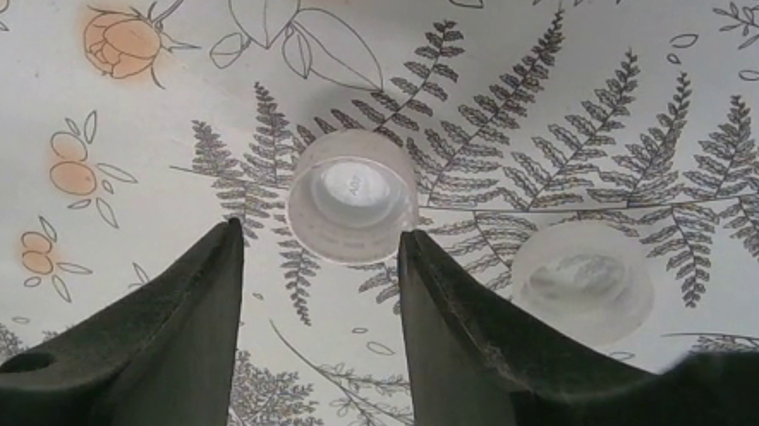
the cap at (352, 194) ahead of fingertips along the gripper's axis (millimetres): 14
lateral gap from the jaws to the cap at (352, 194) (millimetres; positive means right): 8
